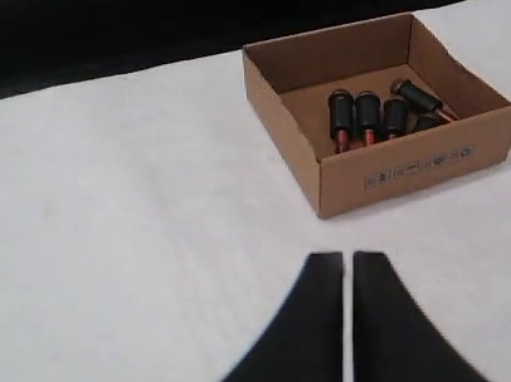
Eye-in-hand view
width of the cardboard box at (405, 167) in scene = 15 centimetres
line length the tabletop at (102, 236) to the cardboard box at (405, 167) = 19 centimetres
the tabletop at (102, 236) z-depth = 38 centimetres
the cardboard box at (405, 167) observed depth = 40 centimetres
